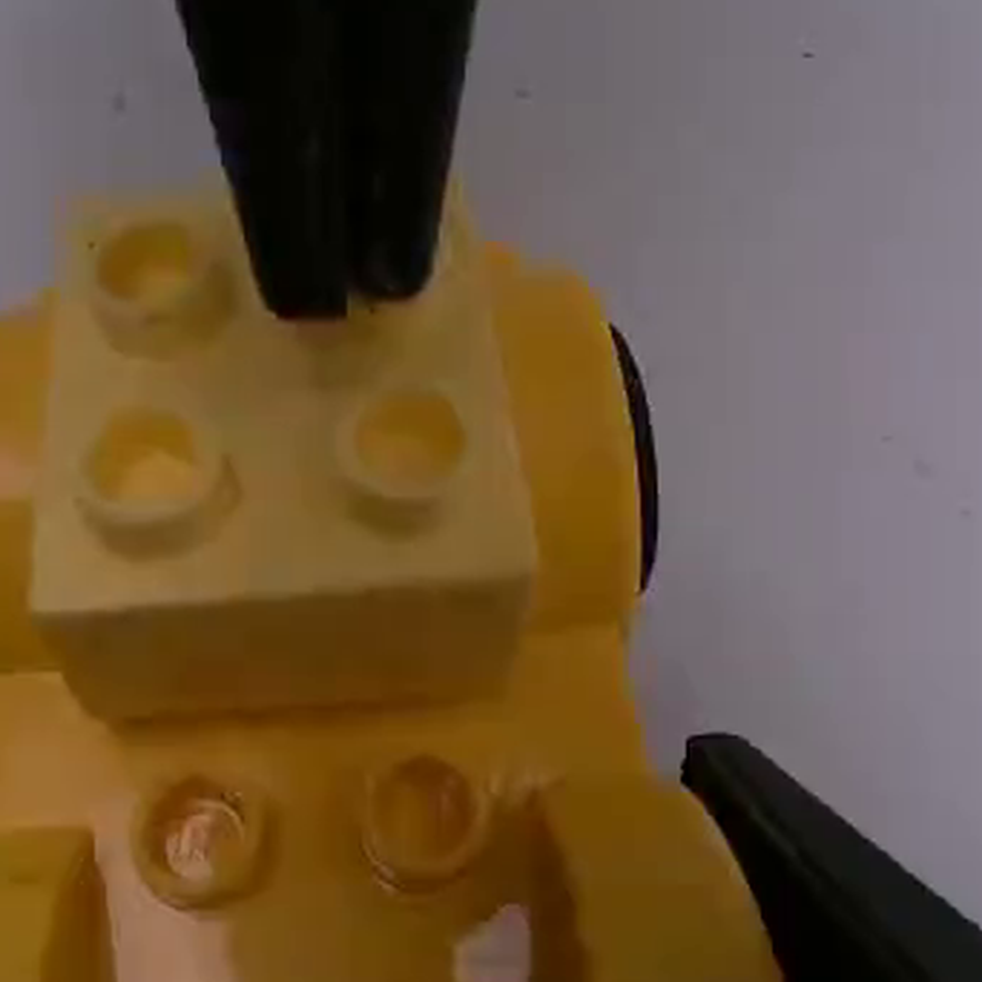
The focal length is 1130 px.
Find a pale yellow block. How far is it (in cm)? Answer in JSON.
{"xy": [282, 509], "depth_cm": 7.4}
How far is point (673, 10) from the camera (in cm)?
16.1
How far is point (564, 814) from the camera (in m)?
0.076
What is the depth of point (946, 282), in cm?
13.3
